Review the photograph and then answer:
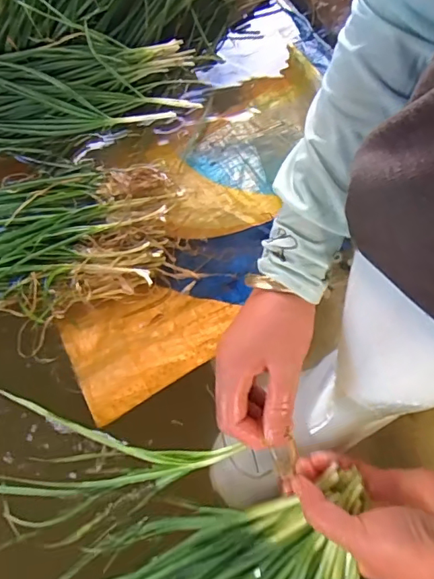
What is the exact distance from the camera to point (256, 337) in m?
0.37

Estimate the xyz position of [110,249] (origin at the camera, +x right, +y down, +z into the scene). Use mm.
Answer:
(-116, -45, 529)

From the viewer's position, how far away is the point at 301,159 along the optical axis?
14.36 inches

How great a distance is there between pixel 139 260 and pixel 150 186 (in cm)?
9.5

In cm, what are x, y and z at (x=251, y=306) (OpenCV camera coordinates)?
(2.5, 1.1, 37.2)

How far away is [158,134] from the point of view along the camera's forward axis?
59.5cm

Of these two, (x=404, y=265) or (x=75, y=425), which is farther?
(x=75, y=425)

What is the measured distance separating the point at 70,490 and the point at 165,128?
0.41 metres

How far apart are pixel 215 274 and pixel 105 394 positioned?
0.16 meters

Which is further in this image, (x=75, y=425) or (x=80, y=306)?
(x=80, y=306)

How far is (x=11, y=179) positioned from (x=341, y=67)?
399mm

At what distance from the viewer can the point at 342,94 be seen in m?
0.33

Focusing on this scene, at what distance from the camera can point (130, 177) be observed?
557 millimetres

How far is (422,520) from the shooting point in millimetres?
341

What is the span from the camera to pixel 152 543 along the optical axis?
437 mm

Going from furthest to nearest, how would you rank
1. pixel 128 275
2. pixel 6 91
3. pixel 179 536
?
1. pixel 6 91
2. pixel 128 275
3. pixel 179 536

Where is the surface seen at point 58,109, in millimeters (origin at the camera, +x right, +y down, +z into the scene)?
(-199, -224, 577)

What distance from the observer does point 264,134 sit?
23.44 inches

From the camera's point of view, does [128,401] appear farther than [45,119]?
No

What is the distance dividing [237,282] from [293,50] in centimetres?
34.1

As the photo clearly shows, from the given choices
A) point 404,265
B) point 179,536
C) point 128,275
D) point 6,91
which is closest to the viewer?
point 404,265

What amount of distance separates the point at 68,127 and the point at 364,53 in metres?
0.39

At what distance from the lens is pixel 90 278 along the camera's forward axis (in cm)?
51.7
